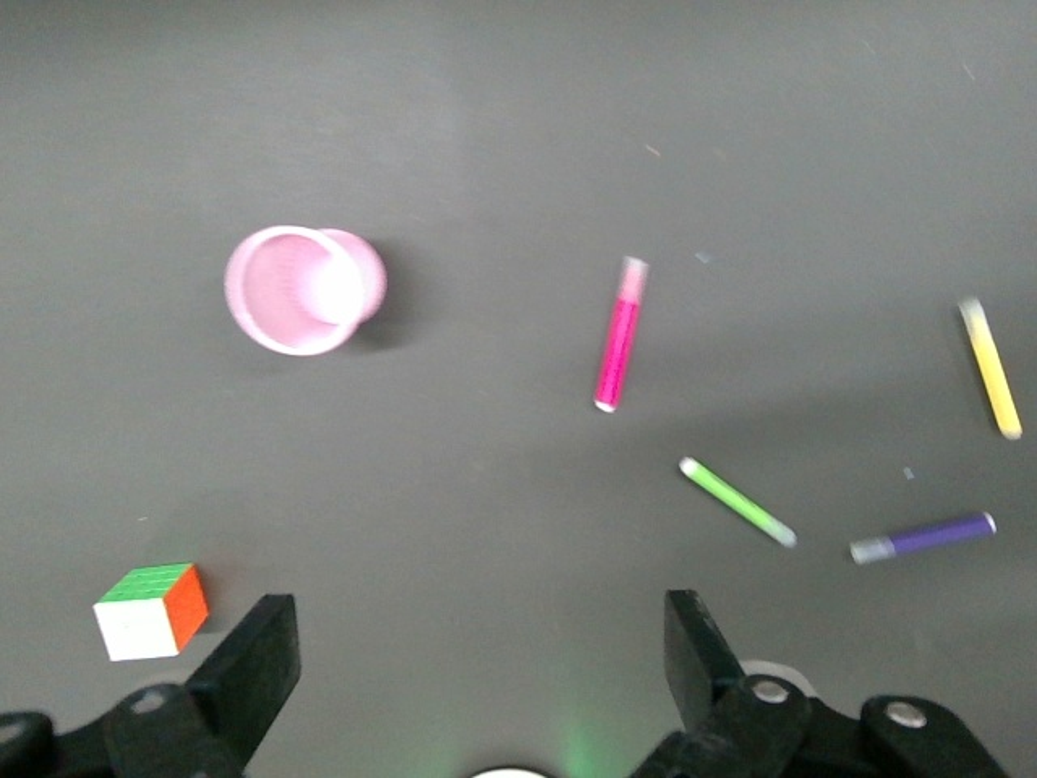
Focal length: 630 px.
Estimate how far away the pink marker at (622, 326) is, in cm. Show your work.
Actual span ≈ 13.2 cm
Edges: (605, 410), (637, 259)
Apparent span = sqrt((637 - 605)^2 + (410 - 259)^2) = 154 px
Distance = focal length * actual span / apparent span = 630 * 13.2 / 154 = 54.0 cm
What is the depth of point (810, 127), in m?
0.50
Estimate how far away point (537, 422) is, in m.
0.57
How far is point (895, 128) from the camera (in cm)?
50.3
